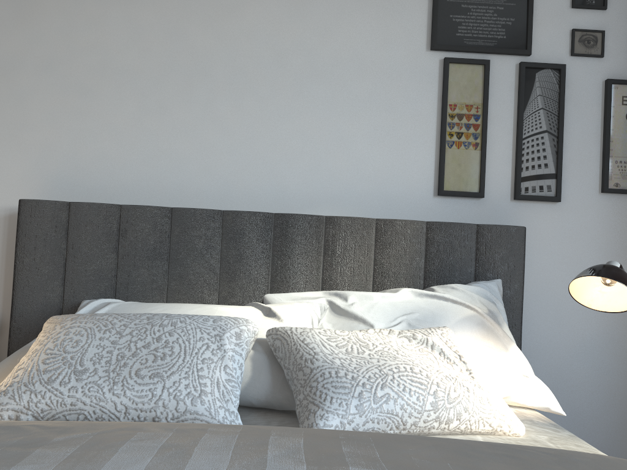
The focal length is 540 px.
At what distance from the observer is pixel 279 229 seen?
1788 millimetres

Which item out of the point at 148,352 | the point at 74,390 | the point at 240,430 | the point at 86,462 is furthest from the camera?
the point at 148,352

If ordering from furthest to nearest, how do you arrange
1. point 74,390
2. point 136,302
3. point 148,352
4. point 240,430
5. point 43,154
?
point 43,154
point 136,302
point 148,352
point 74,390
point 240,430

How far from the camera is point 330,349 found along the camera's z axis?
1.21m

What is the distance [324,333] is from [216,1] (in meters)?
1.36

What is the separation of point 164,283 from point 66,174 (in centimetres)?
58

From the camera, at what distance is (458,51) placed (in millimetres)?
1974

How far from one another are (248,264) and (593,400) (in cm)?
132

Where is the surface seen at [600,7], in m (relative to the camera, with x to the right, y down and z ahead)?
(1.05, -0.87, 1.99)

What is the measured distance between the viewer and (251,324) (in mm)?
1320

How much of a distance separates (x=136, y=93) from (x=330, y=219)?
85 cm

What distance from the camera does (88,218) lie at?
1.78m

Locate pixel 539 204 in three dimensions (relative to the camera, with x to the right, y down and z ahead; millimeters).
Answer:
(818, -146, 1969)

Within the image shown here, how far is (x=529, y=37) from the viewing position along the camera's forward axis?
6.47ft

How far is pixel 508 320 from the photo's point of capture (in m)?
1.79

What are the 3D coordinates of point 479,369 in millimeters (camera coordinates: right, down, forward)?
(442, 332, 1443)

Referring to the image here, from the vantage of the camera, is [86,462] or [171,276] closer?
[86,462]

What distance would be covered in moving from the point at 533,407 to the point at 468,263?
51 cm

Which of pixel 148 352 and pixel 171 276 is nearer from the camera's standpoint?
pixel 148 352

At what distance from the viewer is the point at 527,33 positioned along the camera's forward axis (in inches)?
77.8

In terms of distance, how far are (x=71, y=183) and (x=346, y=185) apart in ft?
3.24

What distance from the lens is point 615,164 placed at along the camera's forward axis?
197cm

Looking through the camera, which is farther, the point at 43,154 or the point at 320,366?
the point at 43,154
